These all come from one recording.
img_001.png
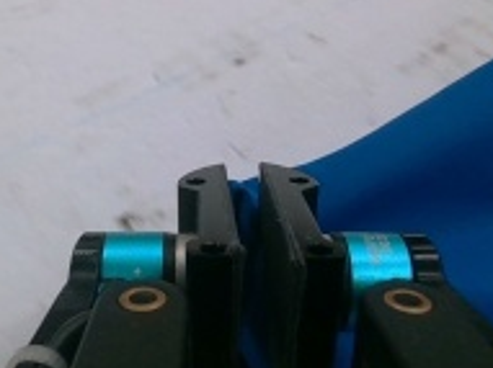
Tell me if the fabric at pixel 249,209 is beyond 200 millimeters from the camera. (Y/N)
N
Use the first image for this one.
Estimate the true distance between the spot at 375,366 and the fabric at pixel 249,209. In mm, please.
54 millimeters
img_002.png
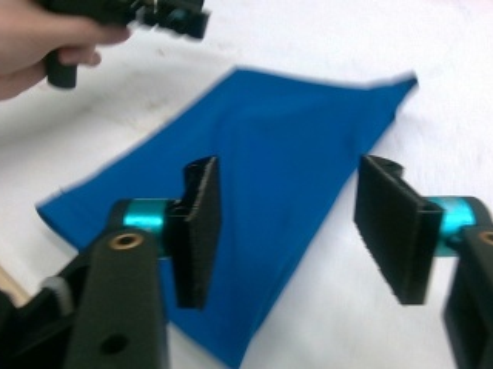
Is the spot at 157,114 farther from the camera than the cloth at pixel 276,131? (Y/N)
Y
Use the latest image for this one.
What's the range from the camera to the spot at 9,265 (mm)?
220 millimeters
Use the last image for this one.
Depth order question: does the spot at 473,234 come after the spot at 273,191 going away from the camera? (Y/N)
N
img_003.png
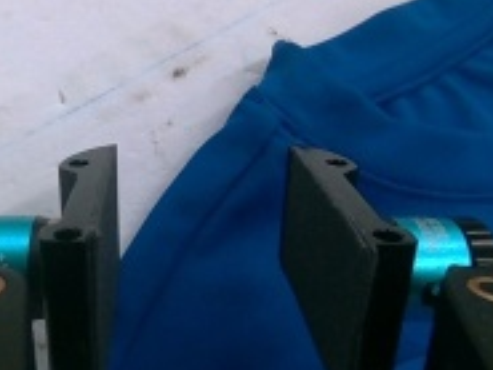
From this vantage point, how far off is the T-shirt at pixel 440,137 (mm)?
146 millimeters
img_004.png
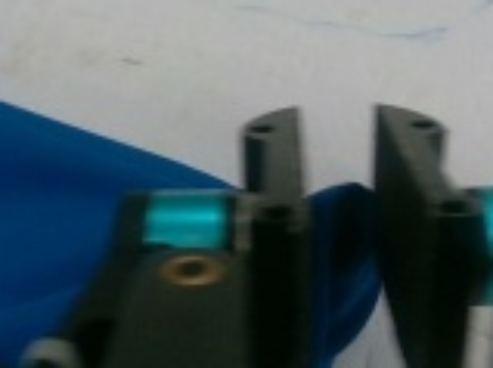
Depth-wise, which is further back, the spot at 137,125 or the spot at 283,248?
the spot at 137,125
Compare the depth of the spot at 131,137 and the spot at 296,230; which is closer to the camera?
the spot at 296,230
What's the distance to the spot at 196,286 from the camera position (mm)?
68 millimeters
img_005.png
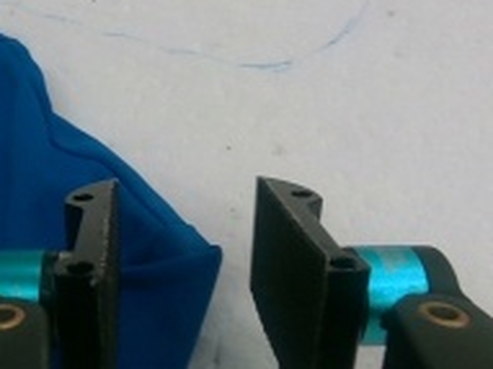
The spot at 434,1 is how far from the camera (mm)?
185 millimeters
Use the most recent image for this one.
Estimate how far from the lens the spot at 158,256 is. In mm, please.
99 millimeters
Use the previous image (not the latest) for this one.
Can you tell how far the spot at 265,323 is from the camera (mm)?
78 millimeters
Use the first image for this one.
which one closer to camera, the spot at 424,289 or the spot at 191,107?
the spot at 424,289
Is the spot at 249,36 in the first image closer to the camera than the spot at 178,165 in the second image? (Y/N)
Y
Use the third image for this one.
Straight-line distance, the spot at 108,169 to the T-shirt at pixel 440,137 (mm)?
87 millimeters
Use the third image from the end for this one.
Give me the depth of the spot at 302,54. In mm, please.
130 millimeters
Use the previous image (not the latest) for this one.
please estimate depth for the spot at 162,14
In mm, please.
183 millimeters
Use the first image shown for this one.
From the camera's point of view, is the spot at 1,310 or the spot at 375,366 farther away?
the spot at 1,310
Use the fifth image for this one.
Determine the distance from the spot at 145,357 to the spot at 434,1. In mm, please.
143 millimeters
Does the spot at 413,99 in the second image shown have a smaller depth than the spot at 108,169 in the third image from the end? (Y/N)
N
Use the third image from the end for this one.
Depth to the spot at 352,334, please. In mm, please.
81 millimeters
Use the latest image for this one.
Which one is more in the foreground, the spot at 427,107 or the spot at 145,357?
the spot at 145,357
